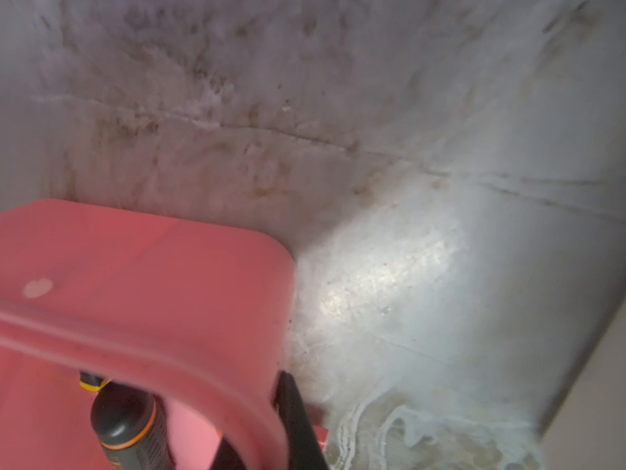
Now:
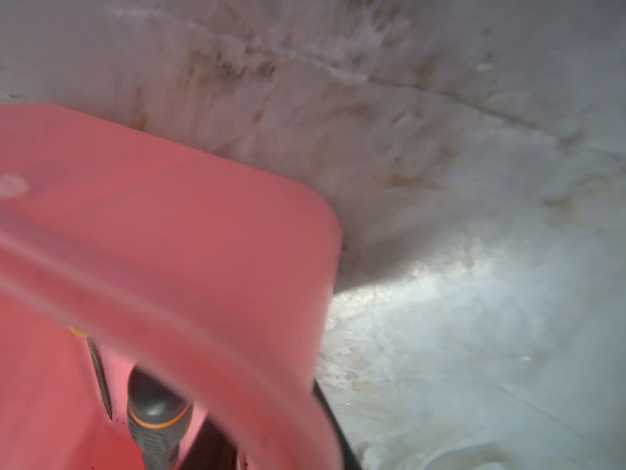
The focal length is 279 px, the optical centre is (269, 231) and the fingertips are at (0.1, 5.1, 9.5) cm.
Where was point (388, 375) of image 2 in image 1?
[304, 348]
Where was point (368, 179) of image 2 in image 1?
[241, 194]
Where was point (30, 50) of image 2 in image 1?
out of view
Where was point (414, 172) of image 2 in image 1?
[269, 184]
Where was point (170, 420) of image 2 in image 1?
[136, 435]
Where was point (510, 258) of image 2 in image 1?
[349, 235]
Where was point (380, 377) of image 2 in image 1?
[299, 351]
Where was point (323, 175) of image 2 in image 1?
[211, 196]
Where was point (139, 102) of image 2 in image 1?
[68, 162]
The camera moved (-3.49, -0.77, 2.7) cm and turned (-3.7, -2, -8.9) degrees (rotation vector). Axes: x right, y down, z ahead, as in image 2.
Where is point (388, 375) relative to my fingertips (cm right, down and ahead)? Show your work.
Match in image 1: (304, 348)
Lens distortion: small
Corrected for the turn = (304, 348) rotated by (3.7, 2, 8.9) degrees = (296, 332)
Disparity in x = 296 - 388 = -92 px
Pixels from centre = 296 - 269 = 27 px
Depth = (focal length * move right - pixels from centre * move ahead) / disparity = (279 * (-3.49) - 27 * 2.7) / (-92) = (-973.71 - 72.9) / (-92) = -1046.61 / (-92) = 11.4 cm
Right of the camera ≈ 4.9 cm
Down from the camera ≈ 5.5 cm
Offset = (right, down, depth) - fingertips = (4.9, 5.5, 11.4) - (0.1, 5.1, 9.5) = (4.8, 0.4, 1.9) cm
If I closed now, would that point be between the fingertips? no
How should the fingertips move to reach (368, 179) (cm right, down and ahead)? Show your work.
Match in image 1: (241, 194)
Lens distortion: small
Corrected for the turn = (241, 194) rotated by (3.7, 2, 8.9) degrees = (258, 172)
Disparity in x = 258 - 368 = -110 px
Pixels from centre = 258 - 269 = -11 px
Depth = (focal length * move right - pixels from centre * move ahead) / disparity = (279 * (-3.49) - (-11) * 2.7) / (-110) = (-973.71 - (-29.7)) / (-110) = -944.01 / (-110) = 8.6 cm
Right of the camera = (x - centre x) * depth / focal length = (368 - 269) * 8.6 / 279 = 3.1 cm
Down from the camera = (y - centre y) * depth / focal length = (179 - 231) * 8.6 / 279 = -1.6 cm
Offset = (right, down, depth) - fingertips = (3.1, -1.6, 8.6) - (0.1, 5.1, 9.5) = (3.0, -6.7, -0.9) cm
If I closed now, would that point be between the fingertips? no
